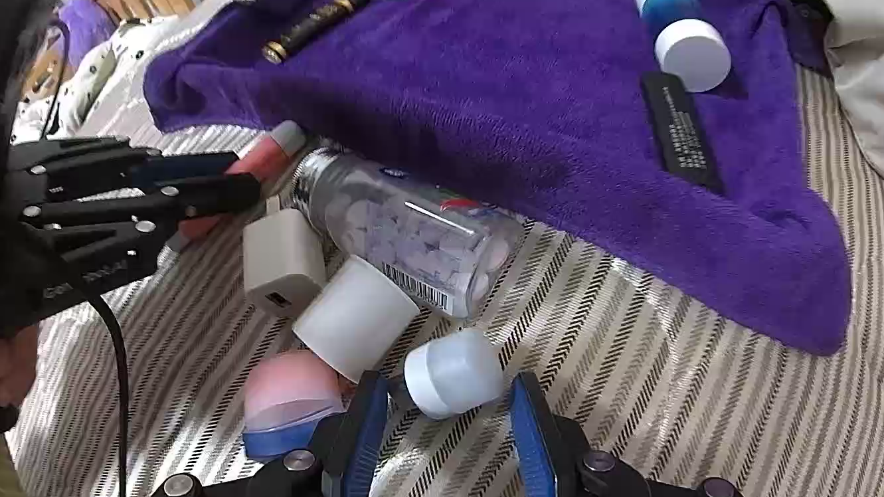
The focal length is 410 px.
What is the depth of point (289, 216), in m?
0.138
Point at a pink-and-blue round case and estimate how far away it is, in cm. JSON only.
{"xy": [291, 392], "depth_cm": 11.8}
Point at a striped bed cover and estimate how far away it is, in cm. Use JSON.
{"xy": [672, 457], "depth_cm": 10.8}
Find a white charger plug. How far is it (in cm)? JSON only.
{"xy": [278, 259], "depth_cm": 13.0}
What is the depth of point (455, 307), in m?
0.126
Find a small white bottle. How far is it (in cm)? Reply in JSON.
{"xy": [454, 371], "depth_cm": 11.0}
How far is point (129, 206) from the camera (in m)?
0.116
